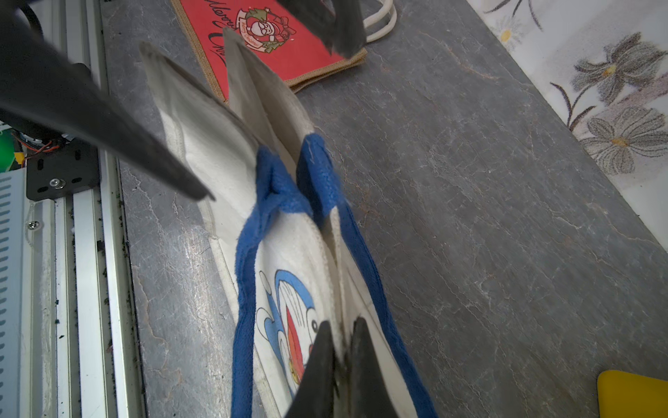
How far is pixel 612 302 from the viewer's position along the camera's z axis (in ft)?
1.066

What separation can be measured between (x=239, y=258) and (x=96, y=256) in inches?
11.43

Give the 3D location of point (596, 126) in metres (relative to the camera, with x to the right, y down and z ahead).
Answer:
(0.453, -0.126, 0.413)

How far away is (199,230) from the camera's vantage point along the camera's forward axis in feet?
0.992

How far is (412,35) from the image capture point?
46.9cm

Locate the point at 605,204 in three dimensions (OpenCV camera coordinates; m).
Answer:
(0.429, 0.003, 0.378)

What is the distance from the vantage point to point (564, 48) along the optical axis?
0.419 m

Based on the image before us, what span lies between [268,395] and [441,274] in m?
0.241

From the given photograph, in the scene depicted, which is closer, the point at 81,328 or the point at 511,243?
the point at 81,328

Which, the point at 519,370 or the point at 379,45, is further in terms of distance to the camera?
the point at 379,45

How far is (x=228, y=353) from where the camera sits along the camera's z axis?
0.850 ft

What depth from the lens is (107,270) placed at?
0.275 meters

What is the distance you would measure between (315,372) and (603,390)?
0.413 m

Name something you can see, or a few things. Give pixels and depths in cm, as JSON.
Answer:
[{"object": "flat red Santa-print bag", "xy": [275, 39], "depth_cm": 39.8}]

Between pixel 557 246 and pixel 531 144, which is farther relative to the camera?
pixel 531 144

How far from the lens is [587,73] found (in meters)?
0.402

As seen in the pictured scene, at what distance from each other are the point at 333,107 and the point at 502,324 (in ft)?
1.232

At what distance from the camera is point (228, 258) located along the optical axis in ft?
0.954
